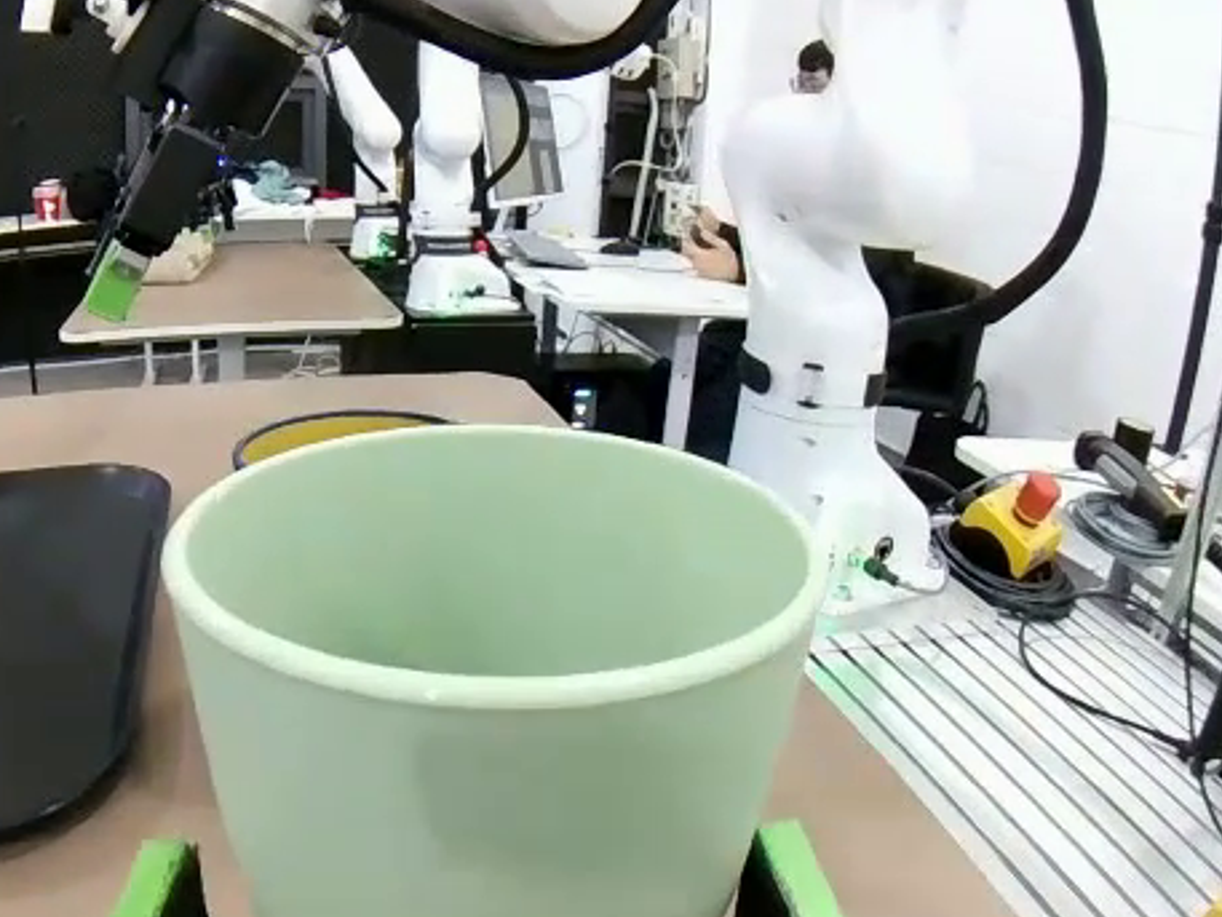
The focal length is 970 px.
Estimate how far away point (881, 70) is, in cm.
55.9
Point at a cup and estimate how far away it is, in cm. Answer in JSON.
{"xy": [487, 733], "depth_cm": 8.3}
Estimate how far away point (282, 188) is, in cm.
379.5
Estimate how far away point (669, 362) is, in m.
2.250
